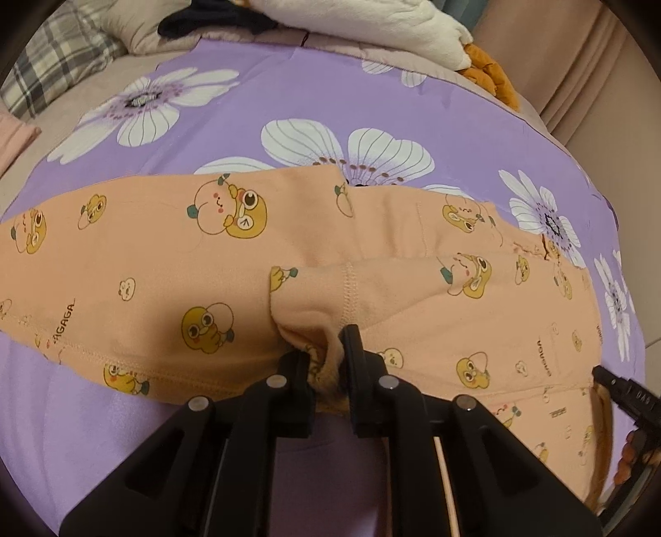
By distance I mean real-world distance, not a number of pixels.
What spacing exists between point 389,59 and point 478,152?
0.810 feet

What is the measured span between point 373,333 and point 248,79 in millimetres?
332

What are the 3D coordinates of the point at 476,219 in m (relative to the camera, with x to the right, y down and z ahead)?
(0.126, -0.044, 0.192)

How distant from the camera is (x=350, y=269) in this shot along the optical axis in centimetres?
12.0

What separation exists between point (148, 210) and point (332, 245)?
0.109m

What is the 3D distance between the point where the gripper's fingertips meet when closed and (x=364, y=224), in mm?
68

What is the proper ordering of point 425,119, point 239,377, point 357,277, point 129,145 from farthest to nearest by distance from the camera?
point 425,119 → point 129,145 → point 357,277 → point 239,377

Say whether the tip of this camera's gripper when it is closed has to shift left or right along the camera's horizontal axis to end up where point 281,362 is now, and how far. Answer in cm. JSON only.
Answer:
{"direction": "left", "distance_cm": 1.9}

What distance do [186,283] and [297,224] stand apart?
65 mm

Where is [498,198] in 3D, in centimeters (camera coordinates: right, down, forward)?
(19.6, -8.5, 24.3)

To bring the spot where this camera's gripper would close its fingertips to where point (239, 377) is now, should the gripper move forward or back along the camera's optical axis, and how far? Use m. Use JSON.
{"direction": "back", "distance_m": 0.036}

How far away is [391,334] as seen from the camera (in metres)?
0.118

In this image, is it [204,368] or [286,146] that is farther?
[286,146]

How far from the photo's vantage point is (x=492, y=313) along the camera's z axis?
0.143 metres

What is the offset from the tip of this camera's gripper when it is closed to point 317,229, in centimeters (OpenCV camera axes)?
(-0.7, -5.6, 0.3)

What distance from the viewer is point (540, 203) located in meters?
0.295

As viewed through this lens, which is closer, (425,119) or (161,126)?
(161,126)

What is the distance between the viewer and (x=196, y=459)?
0.045m

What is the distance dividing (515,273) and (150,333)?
239 mm

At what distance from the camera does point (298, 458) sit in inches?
3.24

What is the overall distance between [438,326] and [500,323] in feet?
0.190

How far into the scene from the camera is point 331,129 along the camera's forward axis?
0.212m

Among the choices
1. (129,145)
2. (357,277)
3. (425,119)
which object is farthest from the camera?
(425,119)

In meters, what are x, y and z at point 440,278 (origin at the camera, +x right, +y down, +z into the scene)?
(0.062, 0.005, 0.134)

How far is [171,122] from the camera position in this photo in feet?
0.556

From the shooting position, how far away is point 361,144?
0.209 meters

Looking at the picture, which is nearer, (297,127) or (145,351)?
(145,351)
